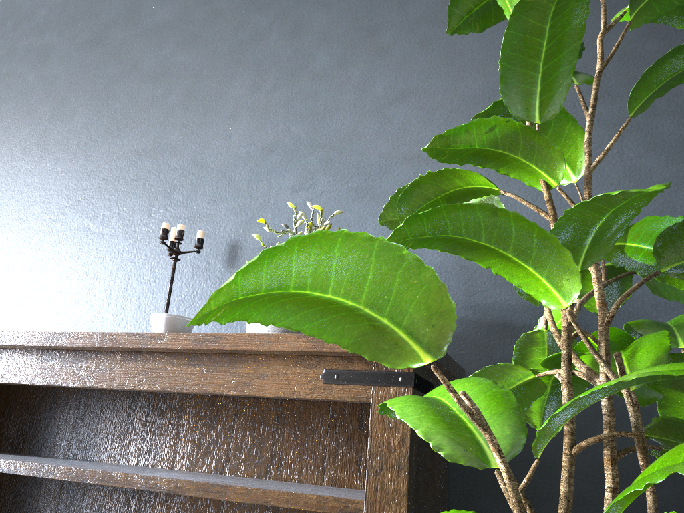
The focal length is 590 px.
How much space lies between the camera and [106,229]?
2218 mm

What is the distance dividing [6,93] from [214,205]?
4.52 feet

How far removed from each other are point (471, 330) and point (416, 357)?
1070mm

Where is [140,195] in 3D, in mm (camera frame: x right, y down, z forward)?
(-752, -264, 2213)

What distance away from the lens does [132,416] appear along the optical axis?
6.12 ft

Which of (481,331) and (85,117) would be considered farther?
(85,117)

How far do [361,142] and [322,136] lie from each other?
5.8 inches

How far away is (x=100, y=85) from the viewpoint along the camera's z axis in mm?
2488

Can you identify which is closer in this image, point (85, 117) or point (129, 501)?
point (129, 501)

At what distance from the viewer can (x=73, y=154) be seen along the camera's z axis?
2412mm

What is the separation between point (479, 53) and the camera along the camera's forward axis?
1891 millimetres

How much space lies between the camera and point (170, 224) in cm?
212

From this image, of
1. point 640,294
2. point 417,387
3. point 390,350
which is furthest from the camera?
point 640,294

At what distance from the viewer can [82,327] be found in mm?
2110

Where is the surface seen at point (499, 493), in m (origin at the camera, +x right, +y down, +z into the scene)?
(0.39, 0.57, 1.47)

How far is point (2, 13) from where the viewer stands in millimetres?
2915

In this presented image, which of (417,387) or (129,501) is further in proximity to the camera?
(129,501)

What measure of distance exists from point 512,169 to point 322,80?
126 centimetres

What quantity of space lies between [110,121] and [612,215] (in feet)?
7.09

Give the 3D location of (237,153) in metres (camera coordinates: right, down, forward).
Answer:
(-0.37, -0.40, 2.11)

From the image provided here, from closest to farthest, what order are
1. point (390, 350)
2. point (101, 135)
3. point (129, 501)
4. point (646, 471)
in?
point (646, 471), point (390, 350), point (129, 501), point (101, 135)

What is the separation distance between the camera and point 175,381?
1403mm

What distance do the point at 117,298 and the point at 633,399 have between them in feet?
5.80
